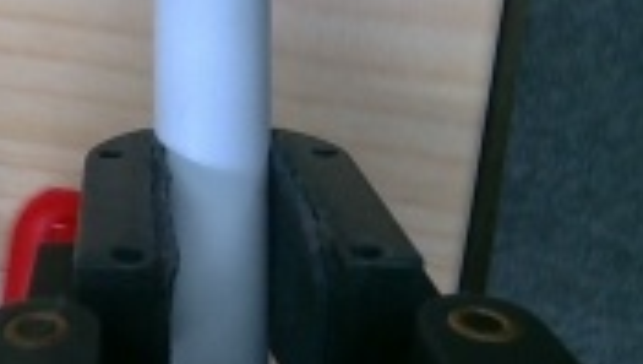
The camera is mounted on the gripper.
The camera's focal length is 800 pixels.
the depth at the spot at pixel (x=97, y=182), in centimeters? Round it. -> 9
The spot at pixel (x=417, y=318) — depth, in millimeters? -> 77
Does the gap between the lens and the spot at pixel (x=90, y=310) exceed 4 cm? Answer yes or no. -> yes
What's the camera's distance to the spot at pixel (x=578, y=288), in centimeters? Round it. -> 86
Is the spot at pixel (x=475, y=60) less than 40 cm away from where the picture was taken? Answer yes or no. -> yes
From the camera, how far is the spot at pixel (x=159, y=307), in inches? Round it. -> 3
